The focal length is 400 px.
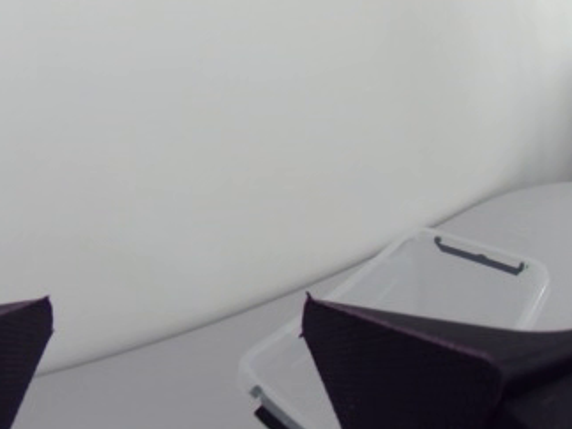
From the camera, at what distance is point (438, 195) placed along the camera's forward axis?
787mm

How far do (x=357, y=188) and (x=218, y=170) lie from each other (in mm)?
253

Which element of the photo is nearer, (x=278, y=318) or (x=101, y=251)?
(x=101, y=251)

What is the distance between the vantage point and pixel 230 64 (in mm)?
535

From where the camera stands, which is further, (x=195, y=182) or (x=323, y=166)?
(x=323, y=166)

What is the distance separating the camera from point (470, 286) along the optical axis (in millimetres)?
429

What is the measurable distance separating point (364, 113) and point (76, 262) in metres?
0.52

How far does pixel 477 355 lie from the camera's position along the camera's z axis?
54 millimetres

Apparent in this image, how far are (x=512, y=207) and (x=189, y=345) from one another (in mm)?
718

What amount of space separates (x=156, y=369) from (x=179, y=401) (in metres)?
0.09

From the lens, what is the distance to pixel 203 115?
0.54 metres

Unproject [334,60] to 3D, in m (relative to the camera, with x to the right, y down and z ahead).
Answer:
(0.086, -0.237, 0.599)

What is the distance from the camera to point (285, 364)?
356mm

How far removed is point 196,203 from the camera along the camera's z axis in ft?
1.91

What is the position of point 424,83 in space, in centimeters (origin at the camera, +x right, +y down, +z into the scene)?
(26.8, -23.2, 68.6)

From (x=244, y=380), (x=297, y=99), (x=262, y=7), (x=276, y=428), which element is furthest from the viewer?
(x=297, y=99)

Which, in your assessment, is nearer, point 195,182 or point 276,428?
point 276,428

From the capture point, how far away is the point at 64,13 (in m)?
0.42

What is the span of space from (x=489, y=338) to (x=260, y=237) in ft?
1.93

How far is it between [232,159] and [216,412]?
357 mm

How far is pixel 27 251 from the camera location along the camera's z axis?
1.625 ft

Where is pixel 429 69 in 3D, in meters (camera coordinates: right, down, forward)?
(0.282, -0.259, 0.683)

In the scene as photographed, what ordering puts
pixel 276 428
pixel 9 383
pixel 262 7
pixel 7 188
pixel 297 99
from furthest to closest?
pixel 297 99
pixel 262 7
pixel 7 188
pixel 276 428
pixel 9 383
